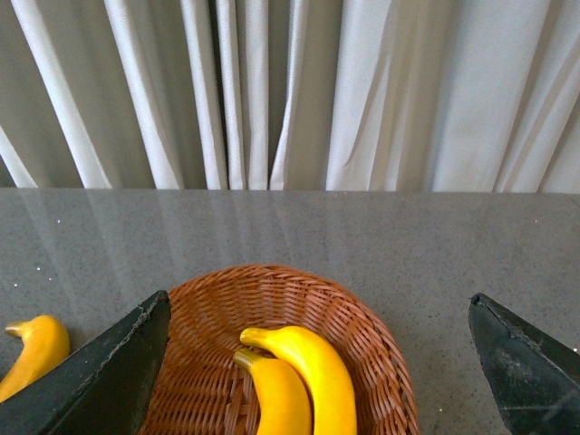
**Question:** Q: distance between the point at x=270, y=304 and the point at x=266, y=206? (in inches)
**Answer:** 10.2in

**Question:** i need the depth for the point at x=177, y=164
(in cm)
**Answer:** 64.8cm

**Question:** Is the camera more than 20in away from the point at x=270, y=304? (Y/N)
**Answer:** N

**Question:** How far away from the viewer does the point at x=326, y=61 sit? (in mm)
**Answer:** 528mm

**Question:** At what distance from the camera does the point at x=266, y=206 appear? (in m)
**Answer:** 0.603m

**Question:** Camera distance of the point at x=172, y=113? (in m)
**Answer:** 0.607m

